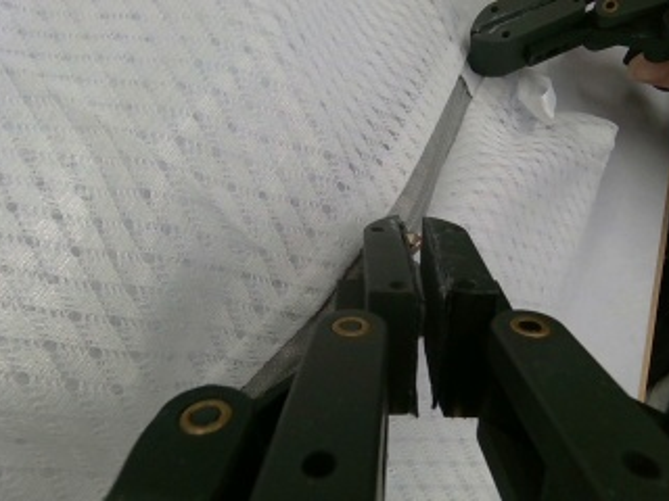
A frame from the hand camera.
The segment joining the zipper seen at <435, 170> and the spot at <590, 241> has a length of 9.1 cm.
Checking the zipper seen at <435, 170> against the spot at <396, 345>, the one with less depth is the spot at <396, 345>.
Measured from the camera, the closer of the spot at <590, 241> and the spot at <90, 305> is the spot at <90, 305>.
The distance from the spot at <394, 255> to the spot at <364, 34> is 10.4 cm.
In the depth comparison of the spot at <371, 199> and the spot at <394, 255>, the closer one is the spot at <394, 255>.
The scene depth at the spot at <55, 391> is 9.7 cm.
